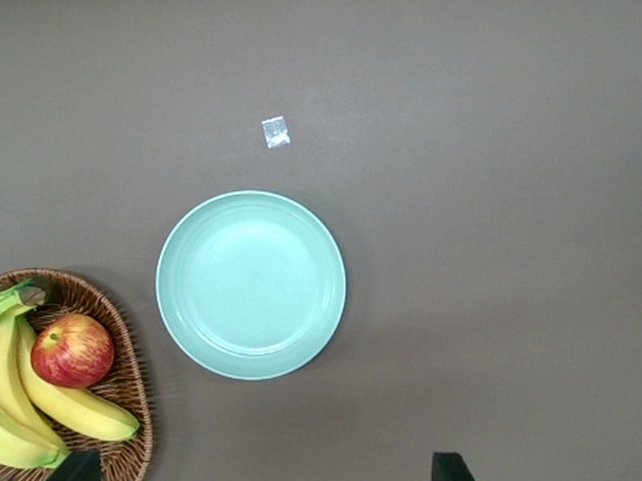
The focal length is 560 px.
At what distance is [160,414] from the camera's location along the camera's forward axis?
61.0cm

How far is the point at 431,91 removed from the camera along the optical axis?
1.923 feet

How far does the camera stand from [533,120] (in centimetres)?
58.5

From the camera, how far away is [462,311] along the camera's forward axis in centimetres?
59.6

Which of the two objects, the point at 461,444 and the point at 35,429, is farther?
the point at 461,444

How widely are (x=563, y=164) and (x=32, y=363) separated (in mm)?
582

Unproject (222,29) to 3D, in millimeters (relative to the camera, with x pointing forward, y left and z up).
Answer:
(590, 104, 223)

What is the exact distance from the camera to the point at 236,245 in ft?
1.951

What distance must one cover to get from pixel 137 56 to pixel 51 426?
406 millimetres

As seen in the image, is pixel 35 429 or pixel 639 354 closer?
pixel 35 429

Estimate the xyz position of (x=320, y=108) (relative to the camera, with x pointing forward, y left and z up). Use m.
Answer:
(0.591, 0.001, 0.138)

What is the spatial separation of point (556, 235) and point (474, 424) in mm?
219

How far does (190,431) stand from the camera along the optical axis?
2.002 ft

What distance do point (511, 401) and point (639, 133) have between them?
309 mm

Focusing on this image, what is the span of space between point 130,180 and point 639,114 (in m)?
0.538

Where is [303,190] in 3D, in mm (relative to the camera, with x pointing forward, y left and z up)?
(595, 19, 53)

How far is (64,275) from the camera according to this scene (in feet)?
1.860

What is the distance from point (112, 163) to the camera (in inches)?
23.62

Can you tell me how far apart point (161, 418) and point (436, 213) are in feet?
1.230

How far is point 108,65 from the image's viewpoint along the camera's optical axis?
1.954 feet
